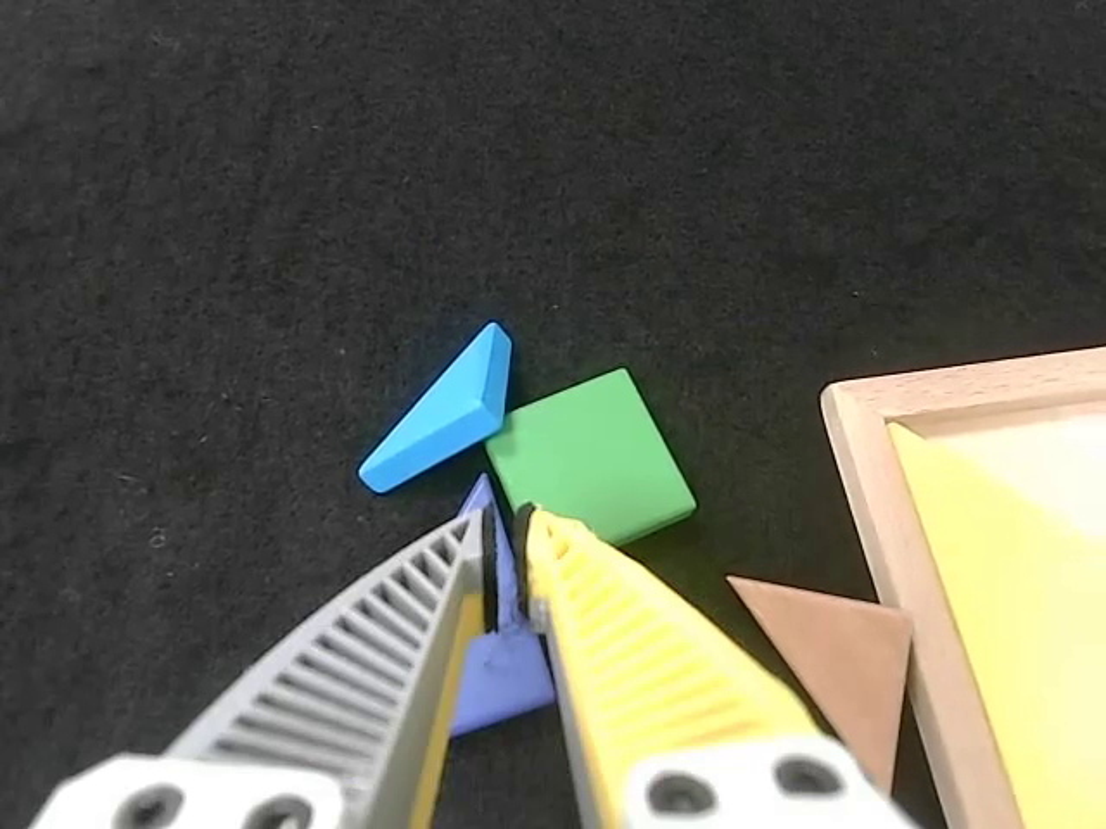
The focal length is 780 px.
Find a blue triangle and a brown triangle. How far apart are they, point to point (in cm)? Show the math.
Blue triangle: at (443, 415), depth ≈ 16.4 cm
Brown triangle: at (830, 657), depth ≈ 15.6 cm
Gap in the image plane ≈ 9.1 cm
Depth gap = 16.4 − 15.6 = 0.8 cm
Total distance = √(gap in the image plane² + depth gap²) = √(9.1² + 0.8²) = 9.1 cm
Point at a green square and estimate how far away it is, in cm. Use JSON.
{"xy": [590, 455], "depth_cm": 16.8}
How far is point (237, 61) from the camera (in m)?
0.23
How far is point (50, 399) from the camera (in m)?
0.18
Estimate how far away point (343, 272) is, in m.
0.20
